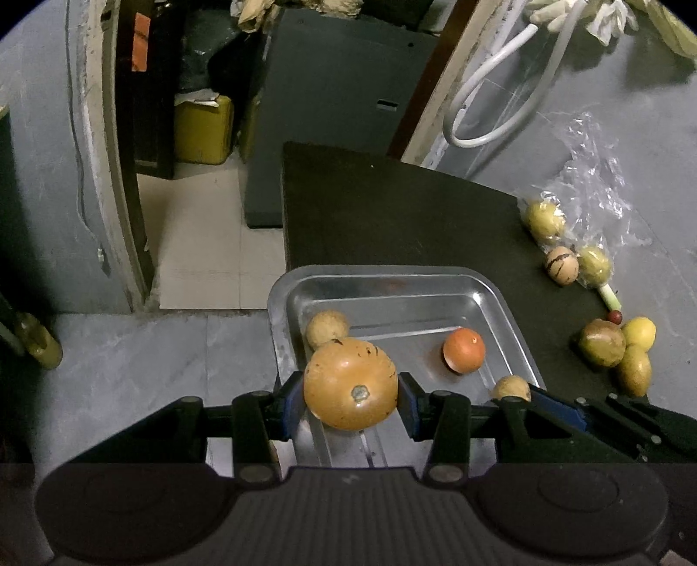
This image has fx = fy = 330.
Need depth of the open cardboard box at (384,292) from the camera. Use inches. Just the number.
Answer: Not visible.
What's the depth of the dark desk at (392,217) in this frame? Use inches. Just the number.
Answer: 12.5
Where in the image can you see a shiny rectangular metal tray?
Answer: (500,300)
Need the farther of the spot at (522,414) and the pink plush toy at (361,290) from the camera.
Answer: Can't see any pink plush toy.
